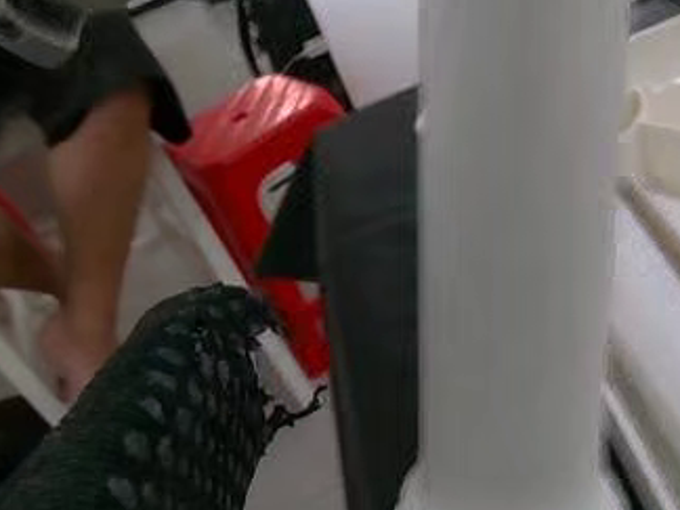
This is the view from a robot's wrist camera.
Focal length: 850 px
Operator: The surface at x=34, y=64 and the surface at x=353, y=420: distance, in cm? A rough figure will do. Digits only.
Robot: 16
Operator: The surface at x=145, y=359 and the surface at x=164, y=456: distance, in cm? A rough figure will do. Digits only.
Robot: 1
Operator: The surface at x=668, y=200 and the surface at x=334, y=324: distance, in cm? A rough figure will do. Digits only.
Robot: 16
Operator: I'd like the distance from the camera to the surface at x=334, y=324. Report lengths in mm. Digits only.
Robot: 387
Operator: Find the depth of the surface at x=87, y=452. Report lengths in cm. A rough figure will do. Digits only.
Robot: 7
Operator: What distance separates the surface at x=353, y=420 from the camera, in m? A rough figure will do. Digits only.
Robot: 0.32
